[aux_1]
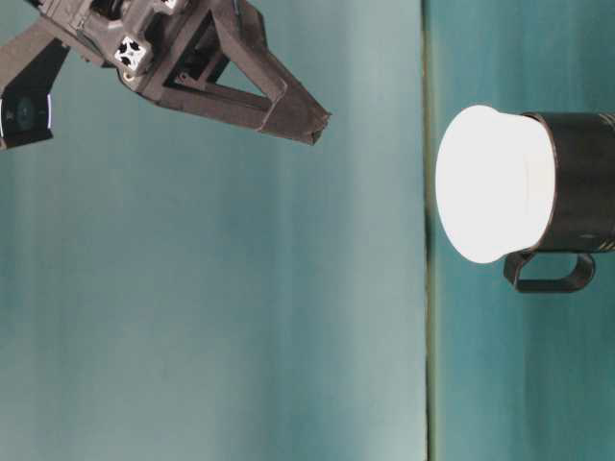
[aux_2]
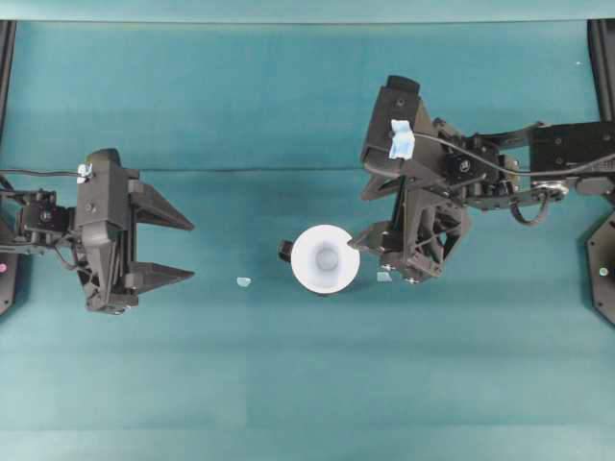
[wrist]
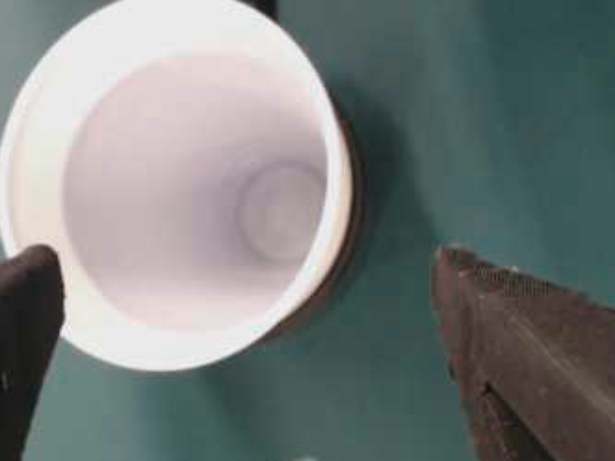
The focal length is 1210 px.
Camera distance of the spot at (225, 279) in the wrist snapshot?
30.4 centimeters
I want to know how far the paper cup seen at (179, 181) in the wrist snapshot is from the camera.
30.5 centimeters
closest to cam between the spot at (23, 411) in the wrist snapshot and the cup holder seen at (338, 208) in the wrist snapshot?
the spot at (23, 411) in the wrist snapshot
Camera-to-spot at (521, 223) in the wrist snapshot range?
33.2 centimeters
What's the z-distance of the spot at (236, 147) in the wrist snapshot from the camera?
31.3 centimeters
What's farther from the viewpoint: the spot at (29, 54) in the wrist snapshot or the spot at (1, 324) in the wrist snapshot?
the spot at (29, 54) in the wrist snapshot
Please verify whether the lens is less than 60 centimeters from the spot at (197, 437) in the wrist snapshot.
yes
